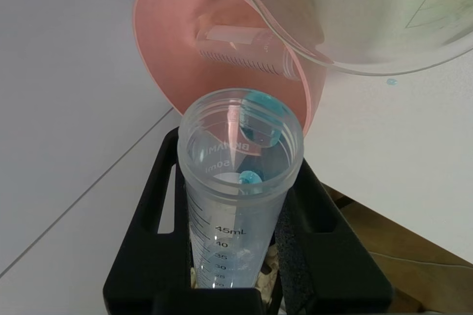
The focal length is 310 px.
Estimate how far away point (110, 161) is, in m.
0.40
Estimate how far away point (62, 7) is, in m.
0.25
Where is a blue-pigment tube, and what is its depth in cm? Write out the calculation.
Position in the image: (236, 188)
Edges: (185, 188), (290, 188)
Span in the image = 290 - 185 = 105 px
Real span ≈ 3.0 cm
Distance from the camera = focal length × real span / span in the image = 310 × 3.0 / 105 = 8.9 cm
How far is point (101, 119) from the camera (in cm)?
35.0
